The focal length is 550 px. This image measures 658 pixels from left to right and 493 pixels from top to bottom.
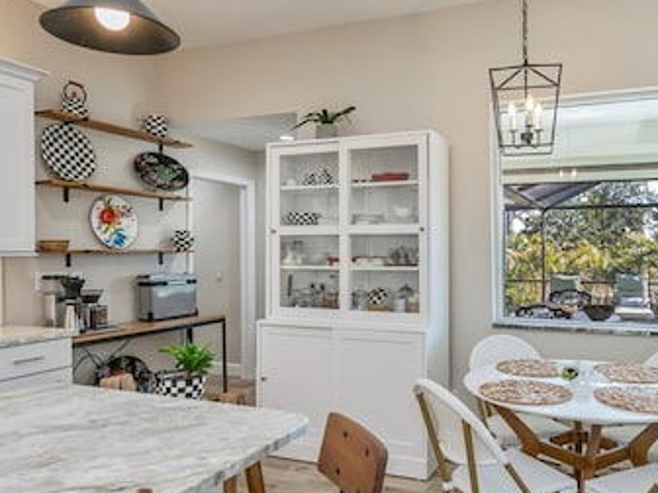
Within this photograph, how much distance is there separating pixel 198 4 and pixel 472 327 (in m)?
2.81

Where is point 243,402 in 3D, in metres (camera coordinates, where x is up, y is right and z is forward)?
(-0.86, -0.44, 3.07)

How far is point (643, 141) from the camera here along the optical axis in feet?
11.6

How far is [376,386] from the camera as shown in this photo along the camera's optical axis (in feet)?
11.0

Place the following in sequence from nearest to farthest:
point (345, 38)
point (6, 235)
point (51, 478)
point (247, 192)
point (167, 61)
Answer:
point (51, 478), point (6, 235), point (345, 38), point (167, 61), point (247, 192)

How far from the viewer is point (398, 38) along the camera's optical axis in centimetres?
381

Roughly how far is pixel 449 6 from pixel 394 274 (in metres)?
1.82

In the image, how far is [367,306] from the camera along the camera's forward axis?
3.62 m

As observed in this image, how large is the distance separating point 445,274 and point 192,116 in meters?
2.48

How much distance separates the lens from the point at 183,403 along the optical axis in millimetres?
1694

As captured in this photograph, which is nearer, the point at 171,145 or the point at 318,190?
the point at 318,190

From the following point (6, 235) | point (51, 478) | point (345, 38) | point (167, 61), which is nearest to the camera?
point (51, 478)

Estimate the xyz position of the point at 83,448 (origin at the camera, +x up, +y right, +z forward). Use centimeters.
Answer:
(-46, -55, 132)

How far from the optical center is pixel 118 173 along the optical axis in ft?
14.2

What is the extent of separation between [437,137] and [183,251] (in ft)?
7.74

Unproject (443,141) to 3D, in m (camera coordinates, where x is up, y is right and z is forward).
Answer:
(0.68, 0.77, 3.54)

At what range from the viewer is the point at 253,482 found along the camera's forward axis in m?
1.89

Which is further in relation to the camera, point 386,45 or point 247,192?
point 247,192

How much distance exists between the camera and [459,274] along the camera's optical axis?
355 cm

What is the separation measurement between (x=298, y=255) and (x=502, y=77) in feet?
5.96

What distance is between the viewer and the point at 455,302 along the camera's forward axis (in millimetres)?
3566

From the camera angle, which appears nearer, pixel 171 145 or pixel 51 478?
pixel 51 478

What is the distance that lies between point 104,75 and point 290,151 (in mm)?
1539
